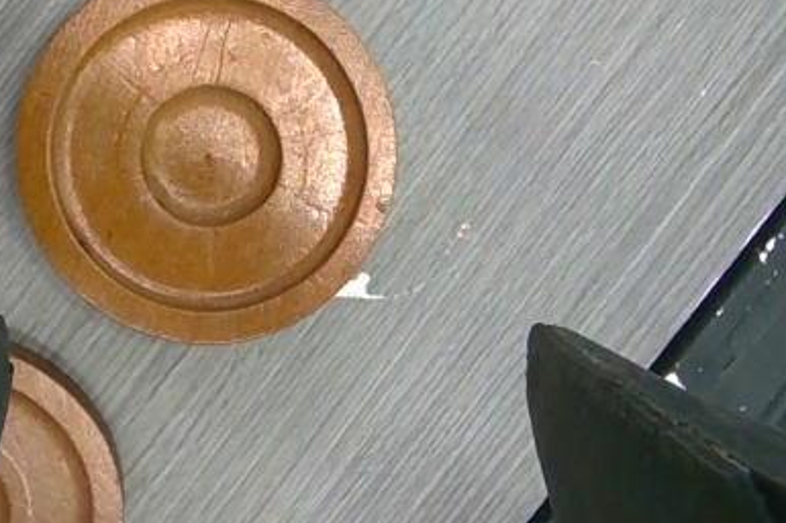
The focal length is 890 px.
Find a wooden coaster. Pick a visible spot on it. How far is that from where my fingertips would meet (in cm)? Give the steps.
Where the fingertips would meet: pixel (264, 341), depth ~ 14.9 cm
Wooden coaster: pixel (205, 141), depth ~ 25.9 cm
Forward = object depth - fingertip depth = 25.9 - 14.9 = 11.0 cm
Right of the fingertips ~ -1.9 cm
Down from the fingertips ~ -4.5 cm
Total distance = sqrt(forward**2 + right**2 + down**2) = sqrt(11.0**2 + (-1.9)**2 + (-4.5)**2) = 12.0 cm
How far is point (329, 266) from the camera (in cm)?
26.4
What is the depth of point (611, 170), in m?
0.285
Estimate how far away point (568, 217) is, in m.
0.285
